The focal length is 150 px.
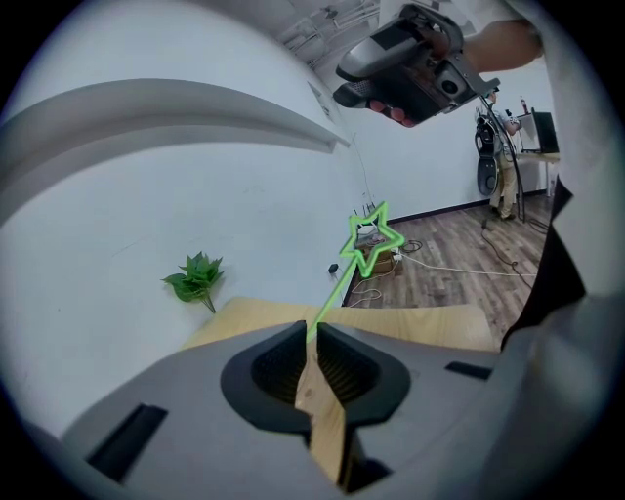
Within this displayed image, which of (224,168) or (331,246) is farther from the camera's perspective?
(331,246)

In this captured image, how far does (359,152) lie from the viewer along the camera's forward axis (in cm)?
209.0

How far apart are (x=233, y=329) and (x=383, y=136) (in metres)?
2.815

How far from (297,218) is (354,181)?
5.827 feet

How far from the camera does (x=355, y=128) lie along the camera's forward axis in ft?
6.370

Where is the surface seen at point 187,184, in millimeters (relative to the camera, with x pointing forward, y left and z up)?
(391, 428, 226)

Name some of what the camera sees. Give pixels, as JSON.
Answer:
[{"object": "star", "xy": [371, 244]}]

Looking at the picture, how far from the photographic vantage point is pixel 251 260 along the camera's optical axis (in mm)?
568

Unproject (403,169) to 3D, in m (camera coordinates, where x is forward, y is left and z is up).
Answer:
(1.946, -1.432, 1.272)

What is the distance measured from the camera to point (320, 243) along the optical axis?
1039mm

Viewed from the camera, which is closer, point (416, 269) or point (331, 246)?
point (331, 246)

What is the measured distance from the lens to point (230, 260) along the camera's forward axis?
1.626ft

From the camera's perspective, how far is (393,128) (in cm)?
173.3

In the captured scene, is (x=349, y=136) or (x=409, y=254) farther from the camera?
(x=349, y=136)

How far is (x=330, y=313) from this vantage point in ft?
0.830

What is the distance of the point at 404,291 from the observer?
1.144 meters

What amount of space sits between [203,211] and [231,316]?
363mm

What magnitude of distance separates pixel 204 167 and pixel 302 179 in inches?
26.24
